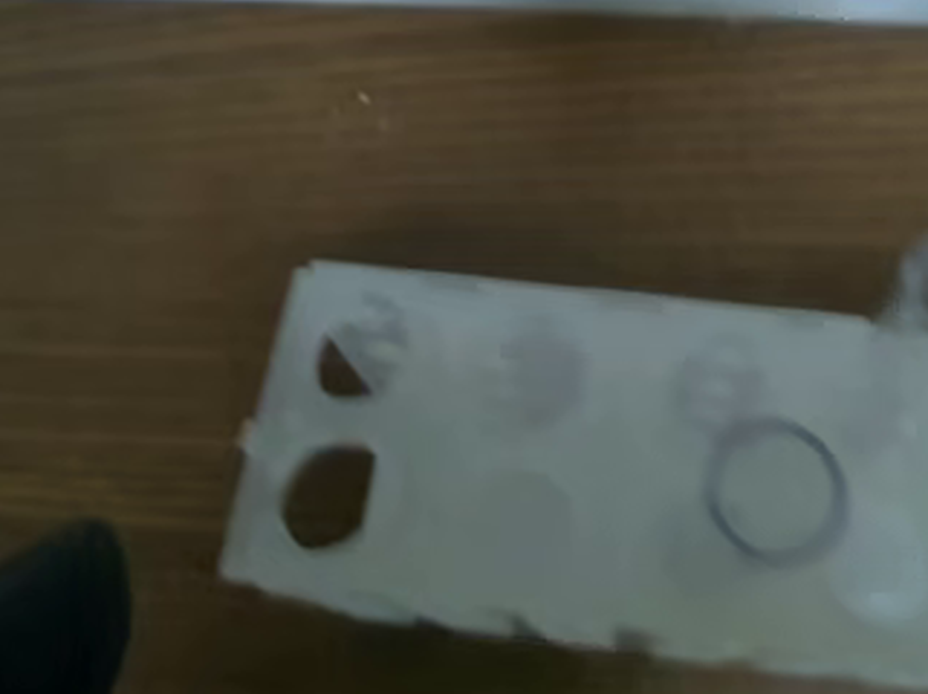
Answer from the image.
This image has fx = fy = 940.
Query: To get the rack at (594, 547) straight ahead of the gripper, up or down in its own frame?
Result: You'd move down.
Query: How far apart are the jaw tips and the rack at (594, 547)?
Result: Around 2.2 in to the rack at (594, 547).
